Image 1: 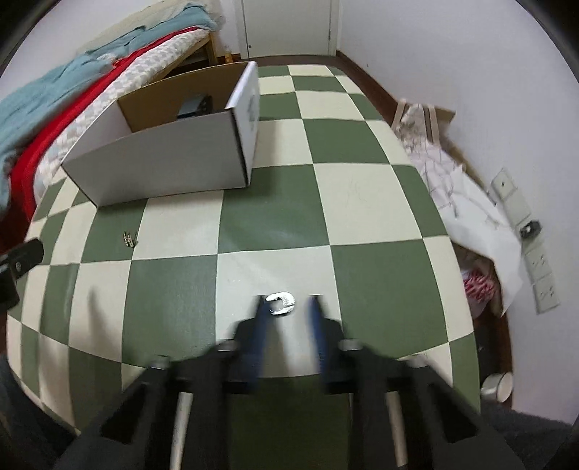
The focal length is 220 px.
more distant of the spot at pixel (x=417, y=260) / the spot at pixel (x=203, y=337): The spot at pixel (x=417, y=260).
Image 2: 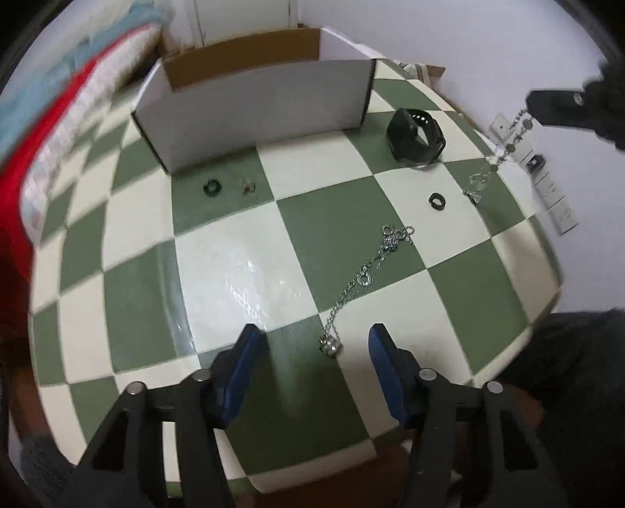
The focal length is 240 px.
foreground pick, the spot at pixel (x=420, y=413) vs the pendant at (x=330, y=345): The spot at pixel (x=420, y=413).
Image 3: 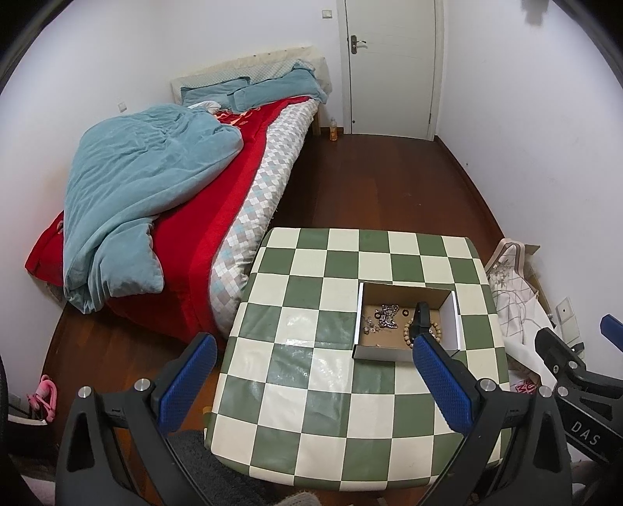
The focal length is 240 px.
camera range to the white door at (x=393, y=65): 150.7 cm.
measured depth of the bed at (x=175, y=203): 62.9 cm.
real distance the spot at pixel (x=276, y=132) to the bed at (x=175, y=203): 67.3 cm.
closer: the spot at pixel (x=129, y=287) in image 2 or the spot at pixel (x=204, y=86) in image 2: The spot at pixel (x=204, y=86) in image 2.
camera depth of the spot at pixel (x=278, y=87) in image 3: 153.8 cm.
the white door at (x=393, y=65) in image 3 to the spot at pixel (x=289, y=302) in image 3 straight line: 226.1 cm.
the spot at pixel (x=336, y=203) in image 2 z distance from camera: 16.2 cm.
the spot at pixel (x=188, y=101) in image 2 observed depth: 11.5 cm.
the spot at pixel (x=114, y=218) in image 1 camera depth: 16.6 cm.
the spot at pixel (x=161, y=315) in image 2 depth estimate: 13.0 cm.
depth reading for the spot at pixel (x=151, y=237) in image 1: 15.5 cm.
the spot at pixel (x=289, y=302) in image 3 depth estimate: 49.2 cm.
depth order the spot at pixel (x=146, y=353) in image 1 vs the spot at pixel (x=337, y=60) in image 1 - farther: The spot at pixel (x=337, y=60) in image 1.
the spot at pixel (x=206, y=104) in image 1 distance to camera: 17.4 cm.
